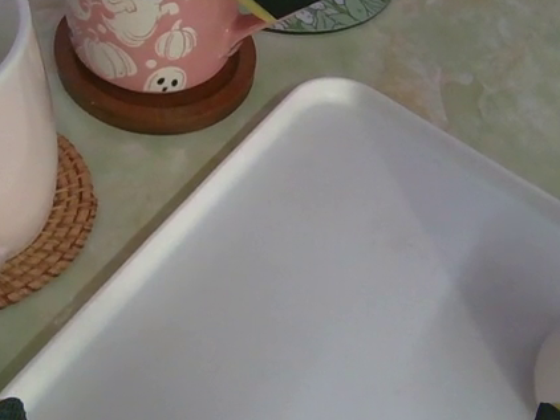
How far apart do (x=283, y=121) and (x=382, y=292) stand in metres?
0.105

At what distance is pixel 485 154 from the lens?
1.011 feet

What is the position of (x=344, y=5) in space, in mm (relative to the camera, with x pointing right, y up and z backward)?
(43, 136, -353)

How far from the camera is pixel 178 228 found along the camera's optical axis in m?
0.236

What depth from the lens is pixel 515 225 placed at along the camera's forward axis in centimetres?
27.9

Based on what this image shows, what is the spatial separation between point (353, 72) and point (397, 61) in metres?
0.034

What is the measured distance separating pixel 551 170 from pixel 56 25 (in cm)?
30.1

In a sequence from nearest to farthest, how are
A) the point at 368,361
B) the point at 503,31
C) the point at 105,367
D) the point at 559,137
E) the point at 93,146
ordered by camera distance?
1. the point at 105,367
2. the point at 368,361
3. the point at 93,146
4. the point at 559,137
5. the point at 503,31

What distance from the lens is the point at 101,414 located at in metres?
0.193

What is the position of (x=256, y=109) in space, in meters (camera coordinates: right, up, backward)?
(-0.013, 0.056, -0.293)

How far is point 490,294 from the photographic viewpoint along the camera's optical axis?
25.4cm

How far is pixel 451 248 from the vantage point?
0.866 feet

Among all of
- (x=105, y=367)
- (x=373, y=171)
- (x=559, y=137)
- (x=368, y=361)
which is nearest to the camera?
(x=105, y=367)

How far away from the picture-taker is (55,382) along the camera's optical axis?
0.641 ft

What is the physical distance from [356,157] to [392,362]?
0.366 ft

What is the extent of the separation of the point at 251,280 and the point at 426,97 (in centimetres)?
17.1

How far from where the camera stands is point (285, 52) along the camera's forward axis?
322 millimetres

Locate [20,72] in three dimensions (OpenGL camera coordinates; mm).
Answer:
(-72, 38, -145)

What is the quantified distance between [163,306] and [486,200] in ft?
0.591

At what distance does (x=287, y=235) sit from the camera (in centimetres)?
25.0

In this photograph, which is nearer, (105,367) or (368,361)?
(105,367)

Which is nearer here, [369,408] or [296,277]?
[369,408]

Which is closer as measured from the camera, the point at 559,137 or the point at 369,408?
the point at 369,408
